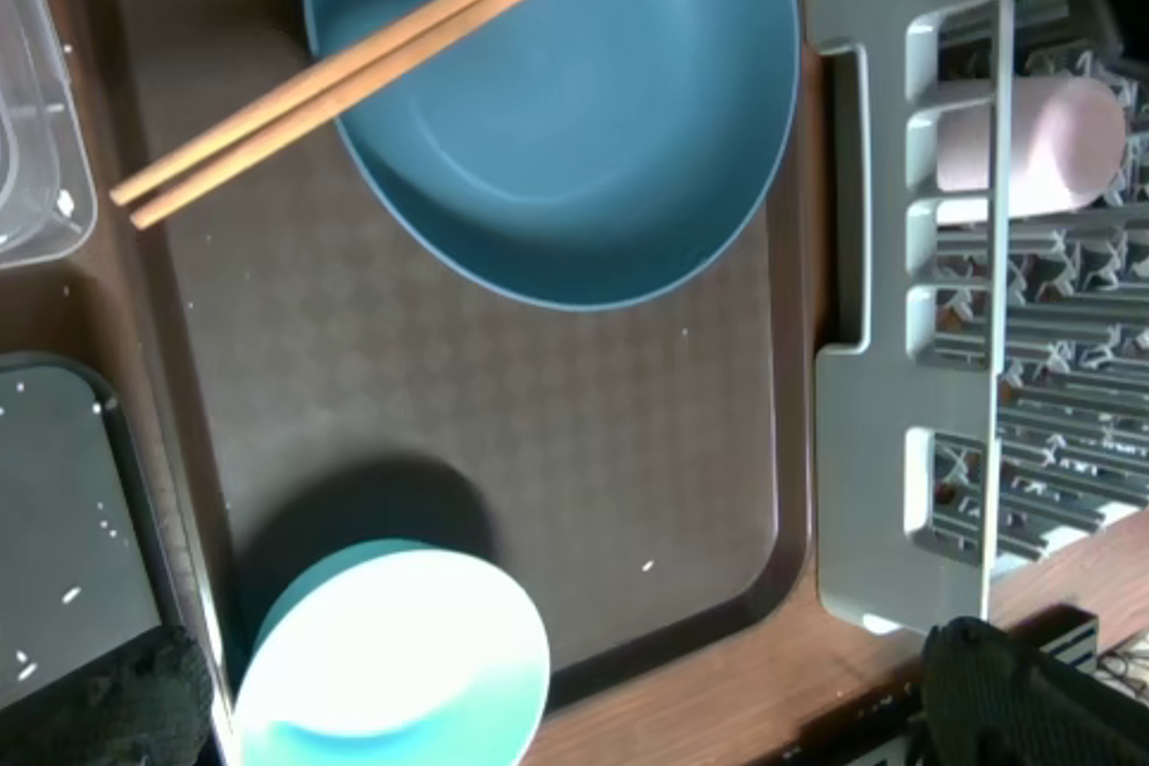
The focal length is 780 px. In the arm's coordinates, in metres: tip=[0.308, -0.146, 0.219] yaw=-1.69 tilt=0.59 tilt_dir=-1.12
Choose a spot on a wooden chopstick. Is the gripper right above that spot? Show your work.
Wooden chopstick: pixel (312, 82)
Where the gripper would land: (262, 395)
Gap right in the image: about 0.008 m
Gap up in the image: about 0.102 m
Image right, in the arm's axes = (cos(yaw), sin(yaw)) = (cos(-1.69), sin(-1.69)) = (-0.119, -0.993)
Image up, in the arm's axes = (-sin(yaw), cos(yaw)) = (0.993, -0.119)
Move = gap right * image right + gap up * image up = 0.008 * (-0.119, -0.993) + 0.102 * (0.993, -0.119) = (0.100, -0.020) m
Goal = tip + move = (0.308, -0.146) + (0.100, -0.020) = (0.408, -0.166) m
Length of the move = sqrt(0.100^2 + (-0.020)^2) = 0.102 m
Lined up (within 0.02 m)? 0.102 >= 0.02, so no
